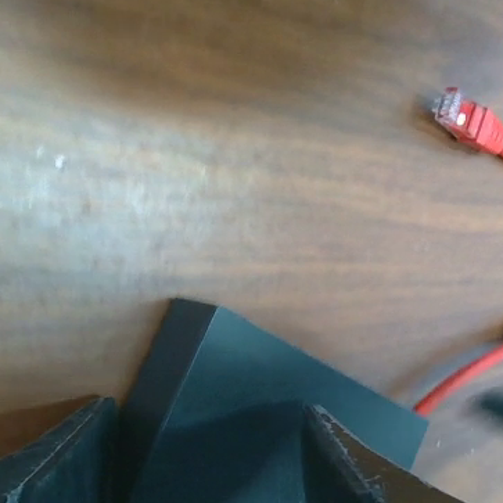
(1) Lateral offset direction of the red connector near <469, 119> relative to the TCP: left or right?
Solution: Measured against the claw, the red connector near <469, 119> lies right.
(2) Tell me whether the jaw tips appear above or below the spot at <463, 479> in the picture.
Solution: In the picture, the jaw tips are above the spot at <463, 479>.
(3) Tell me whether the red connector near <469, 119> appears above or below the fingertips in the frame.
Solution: The red connector near <469, 119> appears above the fingertips in the frame.
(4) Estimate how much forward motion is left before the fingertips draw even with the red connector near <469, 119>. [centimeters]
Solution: The forward distance from the fingertips along the gripper's pointing direction to the red connector near <469, 119> is 11.2 centimeters.
